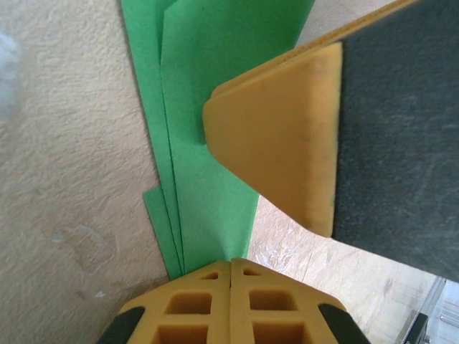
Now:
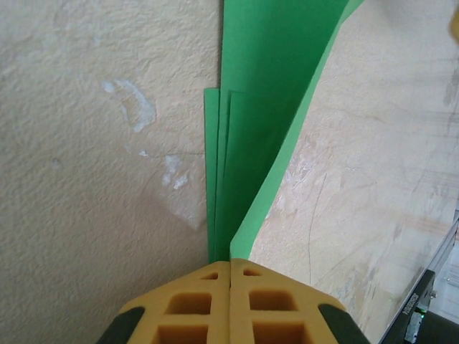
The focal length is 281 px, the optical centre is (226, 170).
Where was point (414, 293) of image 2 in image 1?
[408, 341]
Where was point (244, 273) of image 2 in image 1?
on the gripper
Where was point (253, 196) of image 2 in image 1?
hidden
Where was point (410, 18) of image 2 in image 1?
hidden
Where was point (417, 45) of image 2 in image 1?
hidden
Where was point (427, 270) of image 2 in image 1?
[419, 314]
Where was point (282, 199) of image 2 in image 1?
hidden
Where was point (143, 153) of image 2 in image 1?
[100, 294]
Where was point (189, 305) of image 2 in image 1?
on the gripper
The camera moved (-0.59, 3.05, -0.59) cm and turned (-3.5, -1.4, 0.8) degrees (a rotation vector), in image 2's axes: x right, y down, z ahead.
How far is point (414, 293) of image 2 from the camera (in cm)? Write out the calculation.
In image 1: (408, 341)
Lens distortion: small
With the camera's turn undone = (408, 341) rotated by (3.5, 1.4, -0.8) degrees = (414, 318)
Disparity in y = 318 − 293 = 25 px
Pixels from centre = 318 − 170 = 148 px
Depth = (focal length × move down − pixels from centre × move ahead) / disparity = (281 × 3.05 − 148 × (-0.59)) / 25 = (857.05 − (-87.32)) / 25 = 944.37 / 25 = 37.8 cm
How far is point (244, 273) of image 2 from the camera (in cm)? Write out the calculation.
In image 1: it moves with the camera, so can't triangulate
Estimated depth ≈ 8.2 cm
